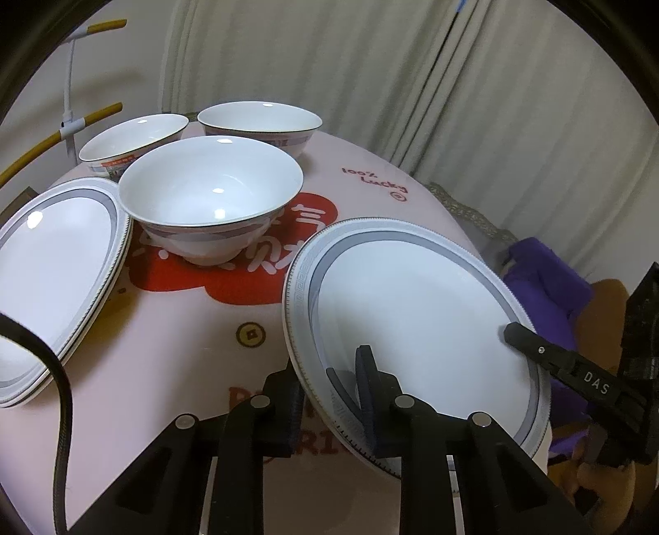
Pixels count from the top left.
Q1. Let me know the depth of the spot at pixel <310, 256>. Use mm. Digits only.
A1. 132

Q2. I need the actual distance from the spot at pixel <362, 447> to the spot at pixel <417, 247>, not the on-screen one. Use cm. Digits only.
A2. 13.7

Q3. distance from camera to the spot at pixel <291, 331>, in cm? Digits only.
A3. 10.3

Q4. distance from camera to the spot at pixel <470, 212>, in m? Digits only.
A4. 0.837

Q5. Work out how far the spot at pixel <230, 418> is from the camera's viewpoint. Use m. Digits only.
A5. 0.067

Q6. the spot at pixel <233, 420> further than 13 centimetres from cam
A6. No

